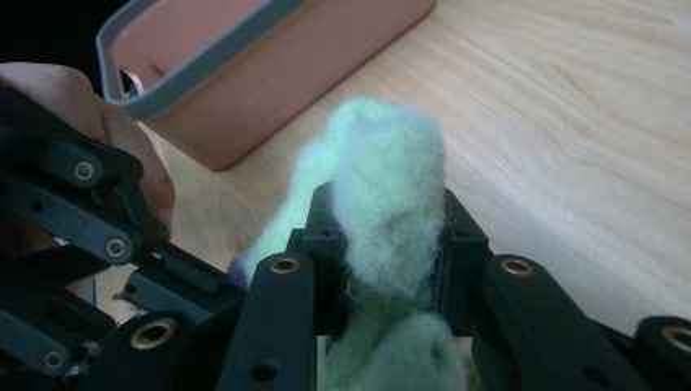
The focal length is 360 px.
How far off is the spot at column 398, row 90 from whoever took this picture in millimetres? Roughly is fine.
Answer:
I'd say 260 millimetres.
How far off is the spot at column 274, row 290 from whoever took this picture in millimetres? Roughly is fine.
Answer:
I'd say 64 millimetres.
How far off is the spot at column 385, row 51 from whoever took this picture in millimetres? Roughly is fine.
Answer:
I'd say 290 millimetres.
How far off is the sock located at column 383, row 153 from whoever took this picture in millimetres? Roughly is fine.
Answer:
I'd say 78 millimetres.
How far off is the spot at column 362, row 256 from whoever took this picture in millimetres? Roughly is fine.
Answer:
I'd say 77 millimetres.
